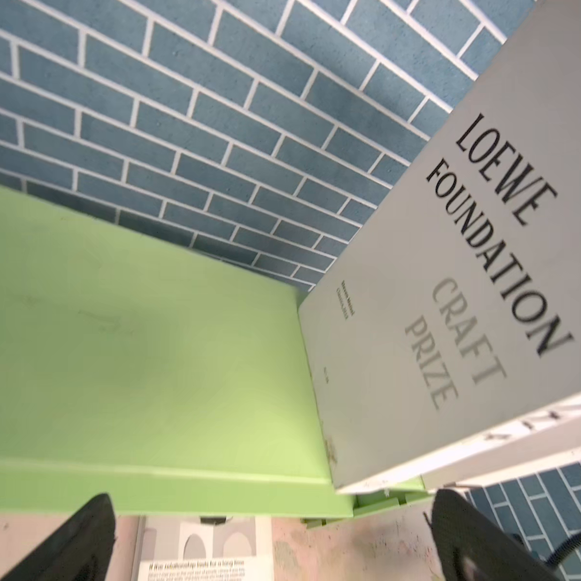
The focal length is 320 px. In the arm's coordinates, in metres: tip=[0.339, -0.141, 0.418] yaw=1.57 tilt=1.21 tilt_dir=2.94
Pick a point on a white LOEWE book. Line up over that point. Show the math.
White LOEWE book: pixel (538, 285)
Spot straight below the gripper: (153, 559)
Gap right in the image ≈ 0.116 m
Gap up in the image ≈ 0.088 m
Image right, in the arm's axes = (cos(yaw), sin(yaw)) = (cos(1.57), sin(1.57)) = (0.001, 1.000)
Image up, in the arm's axes = (-sin(yaw), cos(yaw)) = (-1.000, 0.001)
Move = gap right × image right + gap up × image up = 0.116 × (0.001, 1.000) + 0.088 × (-1.000, 0.001) = (-0.088, 0.116) m
Goal = tip + move = (0.339, -0.141) + (-0.088, 0.116) = (0.251, -0.025) m
Distance to move = √((-0.088)² + 0.116²) = 0.146 m
Lined up before moving (within 0.02 m)? 0.146 ≥ 0.02, so no
